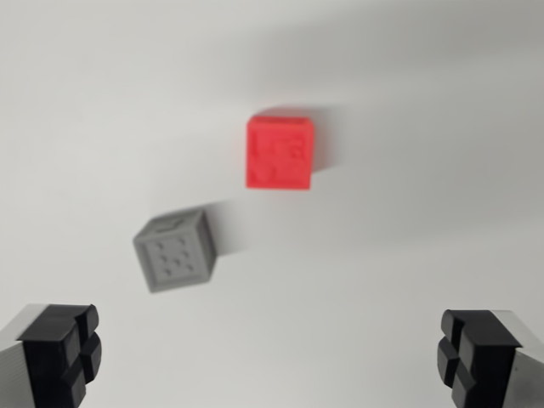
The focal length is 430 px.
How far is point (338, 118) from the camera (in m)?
0.39
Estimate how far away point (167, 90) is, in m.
0.39
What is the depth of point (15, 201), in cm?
41.5
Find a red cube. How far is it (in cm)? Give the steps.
Pixel: (280, 142)
Edges: (246, 152), (312, 153)
Size in the image = sqrt((312 - 246)^2 + (153 - 152)^2) = 66 px
Real size: about 5.3 cm
Depth = focal length * real size / size in the image = 430 * 5.3 / 66 = 34.5 cm
